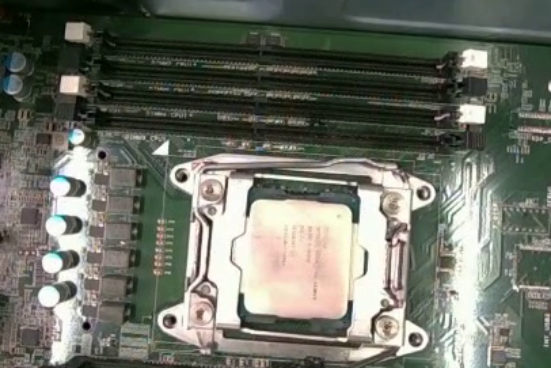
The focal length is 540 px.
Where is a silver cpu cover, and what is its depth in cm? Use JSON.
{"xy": [269, 260], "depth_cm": 20.0}
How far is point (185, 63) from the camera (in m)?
0.213
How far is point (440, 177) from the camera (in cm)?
21.1
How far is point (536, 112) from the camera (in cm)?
21.3
